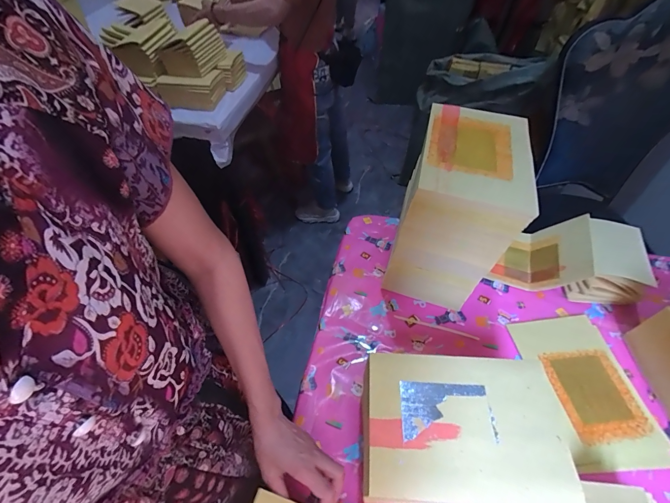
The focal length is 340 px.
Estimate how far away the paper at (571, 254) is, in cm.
69.5
